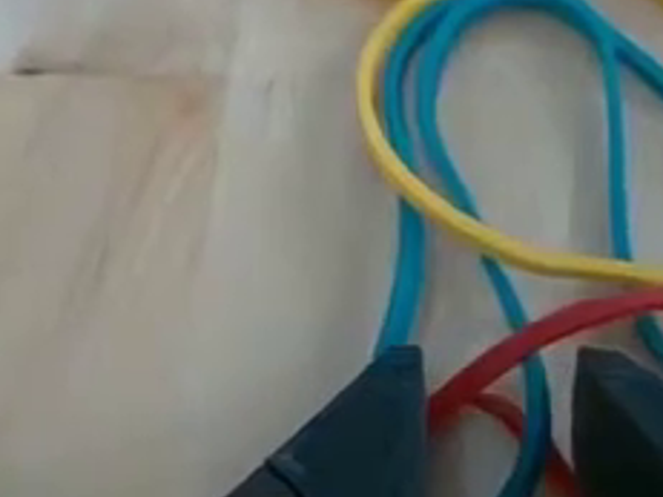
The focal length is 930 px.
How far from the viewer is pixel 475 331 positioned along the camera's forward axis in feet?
0.376

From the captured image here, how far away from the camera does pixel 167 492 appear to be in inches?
4.51

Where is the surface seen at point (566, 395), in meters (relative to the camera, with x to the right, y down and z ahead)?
(0.028, 0.017, 0.110)

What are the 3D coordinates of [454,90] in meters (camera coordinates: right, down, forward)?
(0.017, -0.022, 0.127)

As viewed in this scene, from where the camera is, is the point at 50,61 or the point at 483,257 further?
the point at 50,61

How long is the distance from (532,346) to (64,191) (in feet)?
0.220

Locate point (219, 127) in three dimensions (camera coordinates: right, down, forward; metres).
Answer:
(-0.015, -0.017, 0.132)

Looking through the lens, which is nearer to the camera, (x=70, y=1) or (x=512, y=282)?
(x=512, y=282)

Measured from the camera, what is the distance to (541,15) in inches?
5.07

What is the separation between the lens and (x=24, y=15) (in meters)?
0.145

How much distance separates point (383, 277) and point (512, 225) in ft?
0.058

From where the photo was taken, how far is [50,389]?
4.82 inches

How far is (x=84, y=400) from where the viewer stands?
12.1 cm

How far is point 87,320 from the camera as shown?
125mm

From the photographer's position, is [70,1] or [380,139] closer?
[380,139]

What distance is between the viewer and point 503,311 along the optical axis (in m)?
0.115

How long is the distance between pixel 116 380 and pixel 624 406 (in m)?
0.065

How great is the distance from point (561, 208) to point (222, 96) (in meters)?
0.050

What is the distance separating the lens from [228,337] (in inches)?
4.74

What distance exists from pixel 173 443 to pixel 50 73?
59 mm
